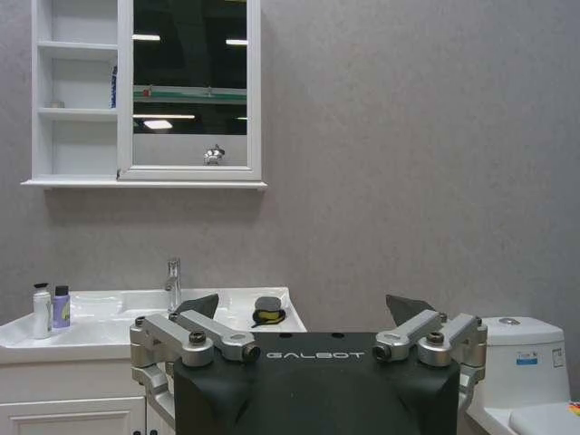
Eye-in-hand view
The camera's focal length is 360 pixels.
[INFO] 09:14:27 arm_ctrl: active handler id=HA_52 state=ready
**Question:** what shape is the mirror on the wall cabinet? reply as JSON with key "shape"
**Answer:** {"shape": "rectangular"}

**Question:** If you stretched a string from the spot seen at (42, 311) straight to the surface at (335, 169), how long would it be? Give it in meters. Tell me briefly.
**Answer:** Roughly 1.03 m in a straight line.

**Question:** Tell me by how much the surface at (73, 255) is farther from the camera than the spot seen at (42, 311). Give it in meters. Tell me briefly.
**Answer:** I'd say 0.31 m.

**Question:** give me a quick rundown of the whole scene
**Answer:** Bathroom-style setup with a grey wall, a white sink vanity on the left under a mirrored cabinet, and a white toilet on the right. A couple of bottles sit by the sink. A dark robot body with two silver jointed arms is in the foreground at the bottom.

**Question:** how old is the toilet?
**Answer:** can't tell from a photo

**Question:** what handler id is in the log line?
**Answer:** The handler id is HA_52.

**Question:** Quick sanity check: the surface at (522, 416) more than 0.69 m out from the camera? Return a boolean.
**Answer:** True

